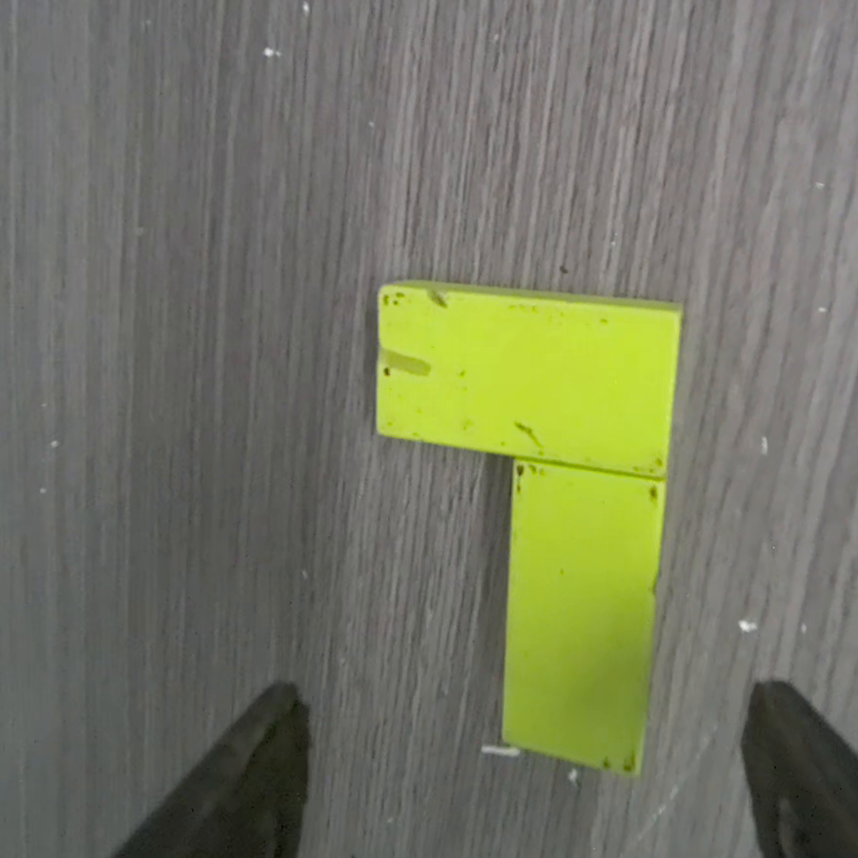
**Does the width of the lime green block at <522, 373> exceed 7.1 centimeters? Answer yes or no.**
No.

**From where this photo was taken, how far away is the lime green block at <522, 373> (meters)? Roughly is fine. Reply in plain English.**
From the lens, the lime green block at <522, 373> is about 0.13 meters away.

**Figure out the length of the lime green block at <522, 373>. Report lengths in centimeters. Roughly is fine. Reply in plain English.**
Along its longest axis, the lime green block at <522, 373> measures 6 centimeters.

